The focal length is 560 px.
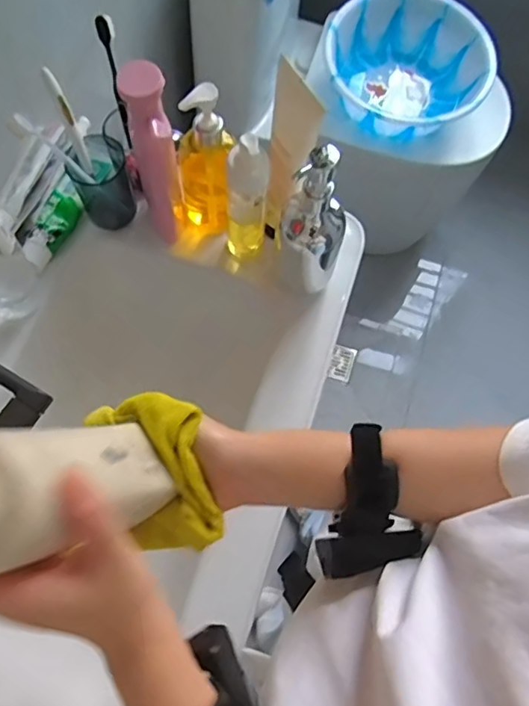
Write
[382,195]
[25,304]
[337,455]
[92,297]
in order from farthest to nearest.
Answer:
[382,195] > [92,297] > [25,304] > [337,455]

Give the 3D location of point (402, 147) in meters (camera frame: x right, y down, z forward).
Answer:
(0.285, -0.424, 1.224)

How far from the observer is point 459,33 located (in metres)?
1.201

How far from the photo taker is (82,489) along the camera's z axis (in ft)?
0.837

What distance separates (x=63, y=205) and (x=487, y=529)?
62.3 centimetres

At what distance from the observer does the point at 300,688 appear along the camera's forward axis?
34.1cm

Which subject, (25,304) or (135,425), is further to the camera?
(25,304)

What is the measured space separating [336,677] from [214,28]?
1091 mm

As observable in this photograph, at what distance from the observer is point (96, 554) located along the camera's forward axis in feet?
0.867

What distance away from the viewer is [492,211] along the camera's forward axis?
1442 millimetres

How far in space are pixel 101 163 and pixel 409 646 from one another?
68.0cm

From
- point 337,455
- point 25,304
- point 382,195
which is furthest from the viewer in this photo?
point 382,195

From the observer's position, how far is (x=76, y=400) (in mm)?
932

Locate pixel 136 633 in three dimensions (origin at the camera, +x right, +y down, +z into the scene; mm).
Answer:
(-68, 149, 284)

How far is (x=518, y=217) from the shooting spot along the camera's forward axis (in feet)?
4.748

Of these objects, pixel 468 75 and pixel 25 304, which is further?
pixel 468 75

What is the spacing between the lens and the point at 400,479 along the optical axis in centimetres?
38.4

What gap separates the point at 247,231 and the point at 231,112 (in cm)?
67.8

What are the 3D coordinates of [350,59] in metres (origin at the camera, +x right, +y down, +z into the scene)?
(0.176, -0.609, 1.236)

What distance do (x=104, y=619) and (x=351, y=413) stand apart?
120.8cm

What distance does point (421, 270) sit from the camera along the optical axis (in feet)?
5.011

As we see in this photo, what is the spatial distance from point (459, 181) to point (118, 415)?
1157mm

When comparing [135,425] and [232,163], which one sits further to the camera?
[232,163]
